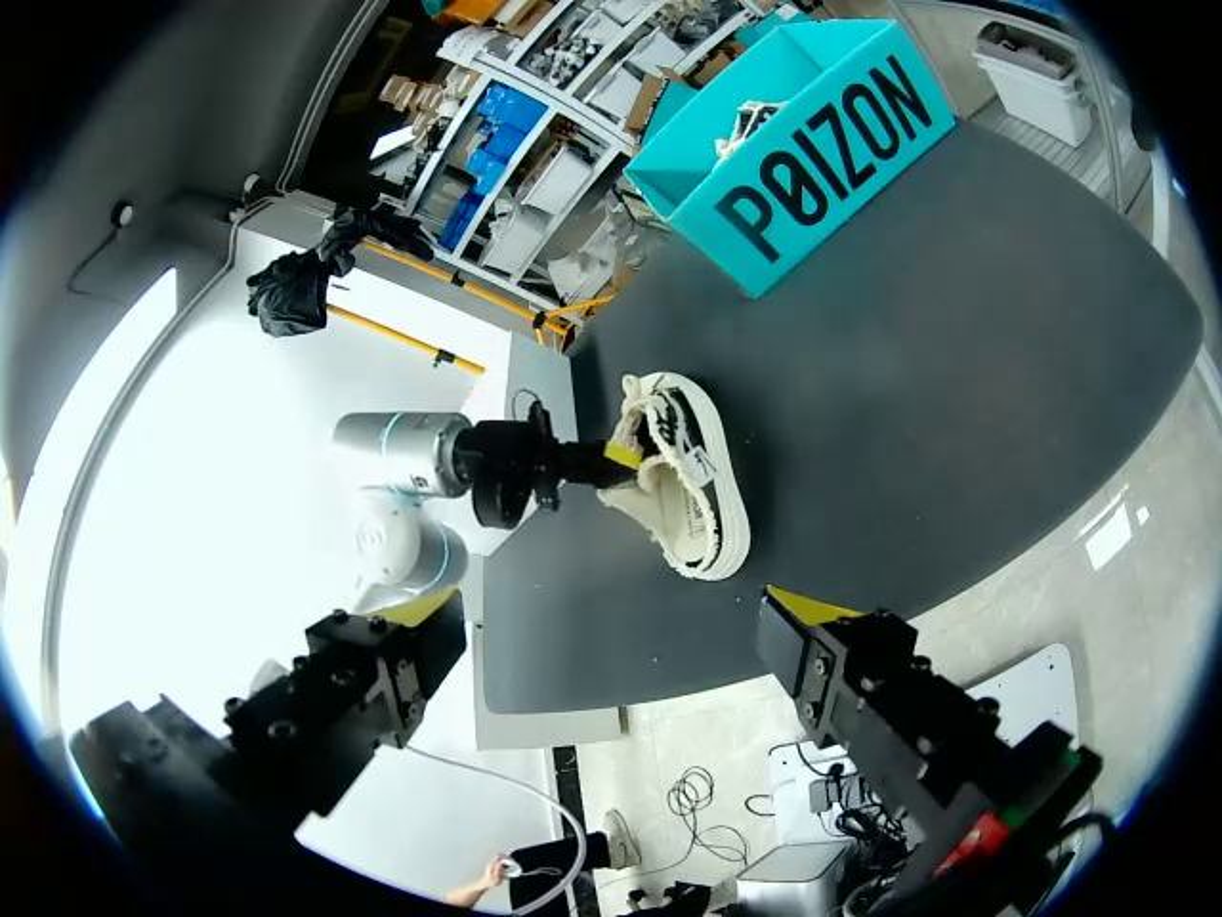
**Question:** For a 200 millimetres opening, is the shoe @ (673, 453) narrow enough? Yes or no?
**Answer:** Yes.

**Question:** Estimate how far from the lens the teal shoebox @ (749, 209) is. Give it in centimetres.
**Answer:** 34.2 centimetres.

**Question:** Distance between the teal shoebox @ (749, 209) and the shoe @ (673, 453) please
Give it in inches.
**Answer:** 10.5 inches.

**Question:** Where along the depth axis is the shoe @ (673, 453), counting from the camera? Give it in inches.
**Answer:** 13.6 inches.

